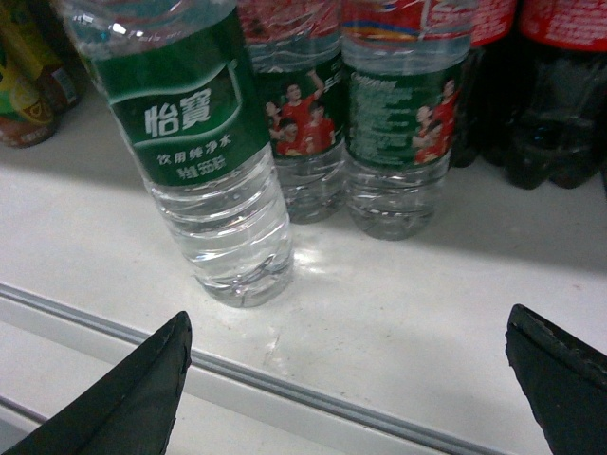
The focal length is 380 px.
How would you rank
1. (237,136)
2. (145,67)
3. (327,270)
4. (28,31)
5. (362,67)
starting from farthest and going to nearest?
(28,31) → (327,270) → (362,67) → (237,136) → (145,67)

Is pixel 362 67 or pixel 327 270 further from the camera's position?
pixel 327 270

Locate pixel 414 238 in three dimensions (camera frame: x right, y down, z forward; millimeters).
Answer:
(72, 1, 261)

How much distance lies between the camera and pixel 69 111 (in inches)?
18.34

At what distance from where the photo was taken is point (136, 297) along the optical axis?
9.96 inches

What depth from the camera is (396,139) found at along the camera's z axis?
0.203 metres

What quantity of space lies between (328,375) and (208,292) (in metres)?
0.089

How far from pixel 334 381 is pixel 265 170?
0.377ft

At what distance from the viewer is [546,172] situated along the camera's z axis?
26.6 centimetres

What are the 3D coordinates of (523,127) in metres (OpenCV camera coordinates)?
(0.144, -0.075, 0.255)

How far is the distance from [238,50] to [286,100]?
0.067m

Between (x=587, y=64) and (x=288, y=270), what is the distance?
0.208m

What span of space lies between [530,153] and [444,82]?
112mm

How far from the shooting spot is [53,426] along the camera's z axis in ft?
0.203

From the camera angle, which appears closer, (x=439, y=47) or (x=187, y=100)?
(x=187, y=100)

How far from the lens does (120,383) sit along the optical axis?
0.236 ft

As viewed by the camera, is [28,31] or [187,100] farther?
[28,31]

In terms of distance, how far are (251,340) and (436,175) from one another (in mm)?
148

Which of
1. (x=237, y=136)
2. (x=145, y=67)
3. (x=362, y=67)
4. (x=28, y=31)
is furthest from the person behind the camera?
(x=28, y=31)

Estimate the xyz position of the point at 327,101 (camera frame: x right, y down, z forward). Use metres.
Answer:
(0.010, -0.076, 0.212)

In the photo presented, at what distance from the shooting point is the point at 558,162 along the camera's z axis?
258 mm

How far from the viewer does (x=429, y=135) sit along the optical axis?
203 millimetres

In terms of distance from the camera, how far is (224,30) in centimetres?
13.3
